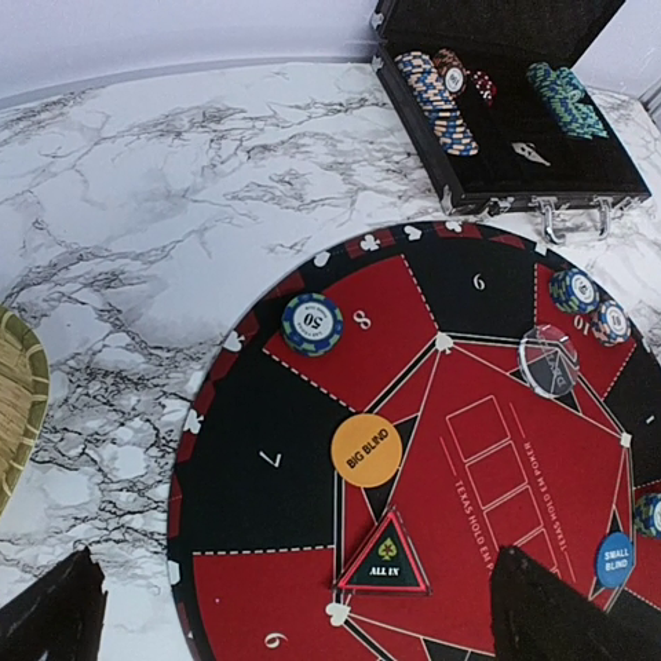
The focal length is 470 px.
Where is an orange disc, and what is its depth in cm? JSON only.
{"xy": [366, 444], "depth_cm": 29.9}
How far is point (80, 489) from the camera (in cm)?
26.3
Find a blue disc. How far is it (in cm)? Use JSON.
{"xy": [614, 565], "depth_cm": 29.1}
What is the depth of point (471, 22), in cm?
39.4
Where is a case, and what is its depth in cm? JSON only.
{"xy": [497, 37], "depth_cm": 41.8}
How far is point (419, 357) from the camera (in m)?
0.327
